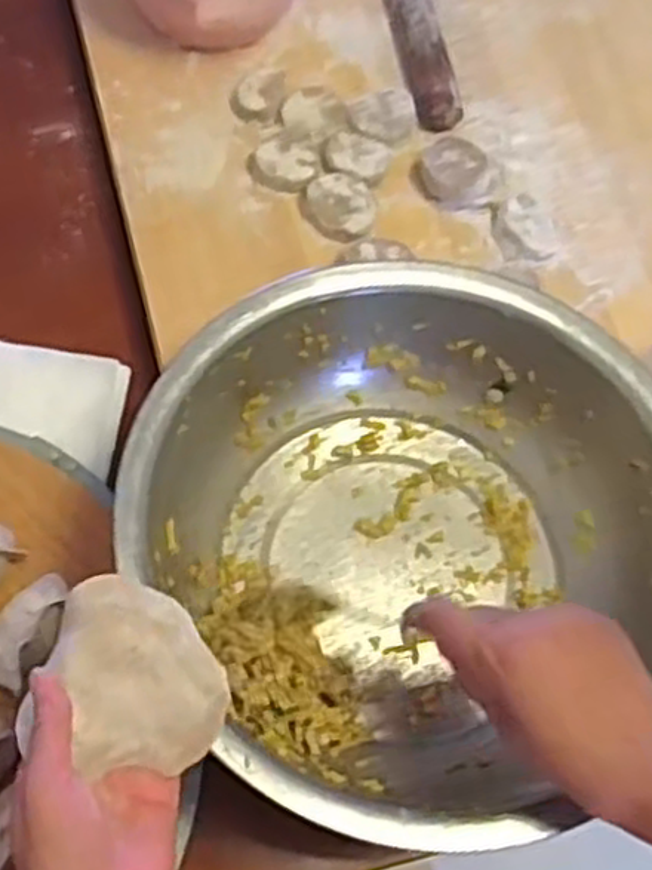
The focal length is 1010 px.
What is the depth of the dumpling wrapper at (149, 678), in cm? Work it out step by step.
Opposite edges: (102, 574), (101, 778)
Real size ≈ 9.4 cm
Apparent size = √((102 − 101)² + (778 − 574)²) = 204 px
Distance = focal length × real size / apparent size = 1010 × 9.4 / 204 = 46.5 cm
